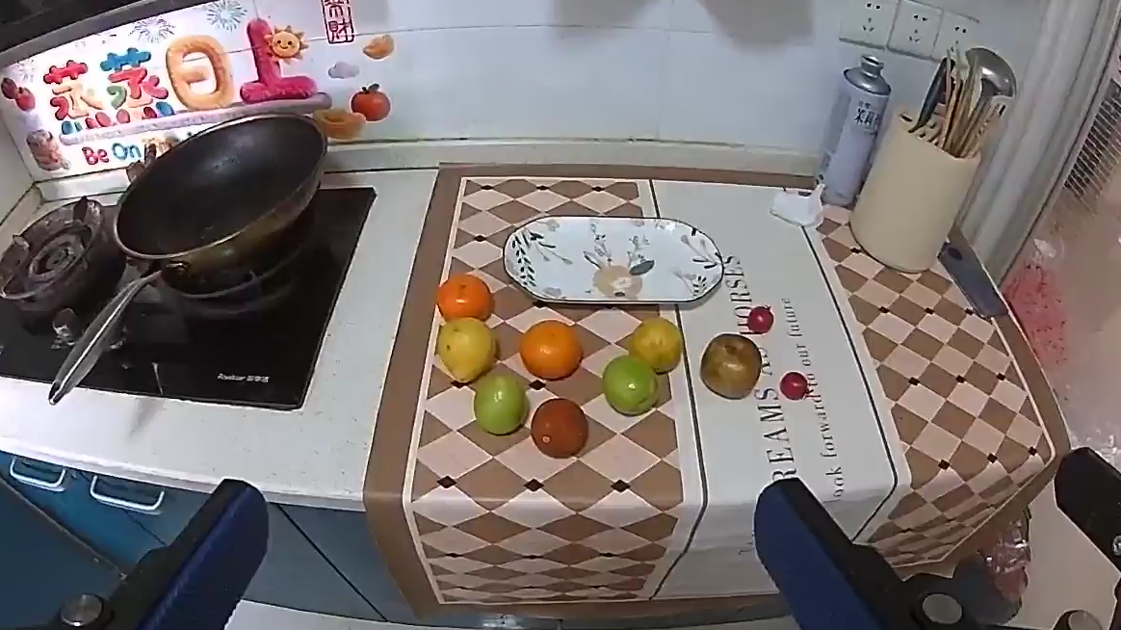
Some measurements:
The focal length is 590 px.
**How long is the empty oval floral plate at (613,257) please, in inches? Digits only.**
11.1

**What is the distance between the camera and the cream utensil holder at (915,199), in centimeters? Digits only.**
65.5

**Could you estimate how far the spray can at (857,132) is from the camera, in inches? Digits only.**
29.1

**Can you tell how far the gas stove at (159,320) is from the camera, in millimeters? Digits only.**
707

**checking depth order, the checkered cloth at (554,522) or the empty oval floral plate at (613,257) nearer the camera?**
checkered cloth

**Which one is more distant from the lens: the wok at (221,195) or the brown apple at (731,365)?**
wok

